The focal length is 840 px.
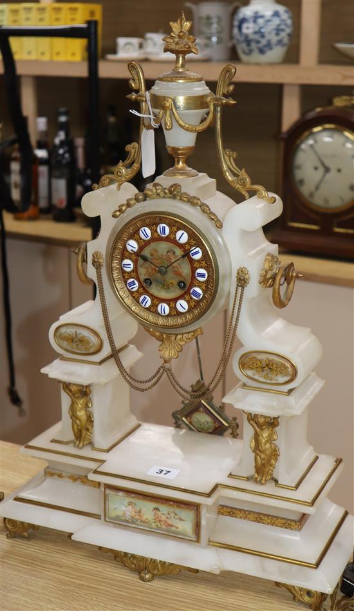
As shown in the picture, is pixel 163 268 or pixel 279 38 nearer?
pixel 163 268

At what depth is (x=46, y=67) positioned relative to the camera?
9.55 feet

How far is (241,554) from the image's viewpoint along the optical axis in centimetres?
125

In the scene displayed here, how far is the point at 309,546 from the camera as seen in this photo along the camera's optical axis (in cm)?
123

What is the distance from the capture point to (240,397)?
1.23 m

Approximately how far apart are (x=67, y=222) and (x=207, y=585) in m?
1.90

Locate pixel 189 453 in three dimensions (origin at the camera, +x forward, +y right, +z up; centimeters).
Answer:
(135, 2, -24)

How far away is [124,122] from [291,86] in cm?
80

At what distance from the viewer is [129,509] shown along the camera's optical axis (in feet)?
4.28

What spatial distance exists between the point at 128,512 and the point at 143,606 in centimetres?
15

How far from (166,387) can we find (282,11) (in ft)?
4.00

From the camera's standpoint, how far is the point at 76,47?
288 centimetres

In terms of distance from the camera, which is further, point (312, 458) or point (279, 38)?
point (279, 38)

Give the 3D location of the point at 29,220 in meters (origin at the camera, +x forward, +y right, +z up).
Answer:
(3.01, -0.53, 0.31)

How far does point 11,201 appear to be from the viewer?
2.48 meters

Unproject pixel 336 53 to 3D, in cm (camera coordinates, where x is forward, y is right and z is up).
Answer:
(288, 55, 86)

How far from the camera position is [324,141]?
7.98ft

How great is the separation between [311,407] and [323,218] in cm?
56

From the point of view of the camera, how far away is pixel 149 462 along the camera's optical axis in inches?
52.1

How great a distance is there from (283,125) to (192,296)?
150 centimetres

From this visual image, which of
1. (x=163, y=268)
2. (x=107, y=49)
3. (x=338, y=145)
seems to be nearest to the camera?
(x=163, y=268)

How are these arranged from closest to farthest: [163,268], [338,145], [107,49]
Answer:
[163,268] < [338,145] < [107,49]

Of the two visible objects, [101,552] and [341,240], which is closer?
[101,552]
